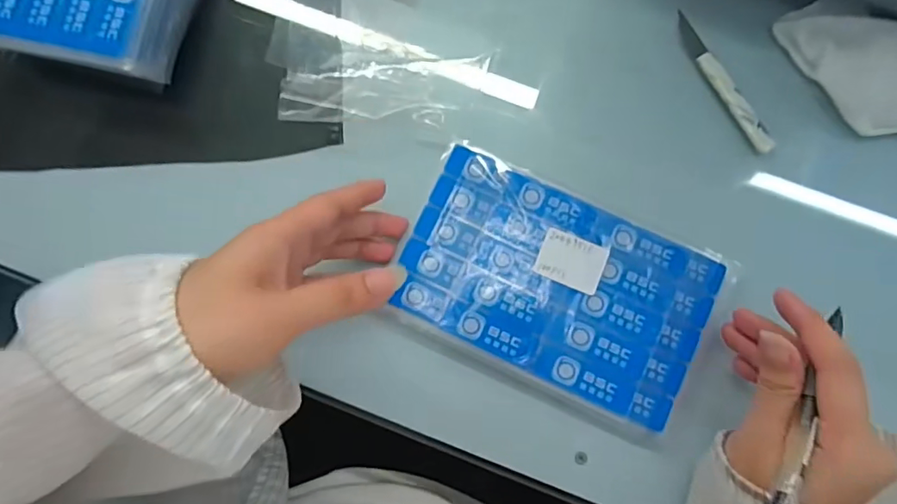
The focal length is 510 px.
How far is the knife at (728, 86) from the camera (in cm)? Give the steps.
Edges: (677, 17), (771, 152)
Actual size across the view ≈ 10.8 cm
Size in pixels = √((771 − 677)² + (152 − 17)²) = 165 px
Depth = focal length × actual size ÷ size in pixels = 510 × 10.8 ÷ 165 = 33.4 cm
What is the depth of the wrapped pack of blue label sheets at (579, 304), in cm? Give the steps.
Edges: (414, 224), (695, 355)
Actual size across the view ≈ 19.0 cm
Size in pixels = √((695 − 414)² + (355 − 224)²) = 310 px
Depth = focal length × actual size ÷ size in pixels = 510 × 19.0 ÷ 310 = 31.3 cm
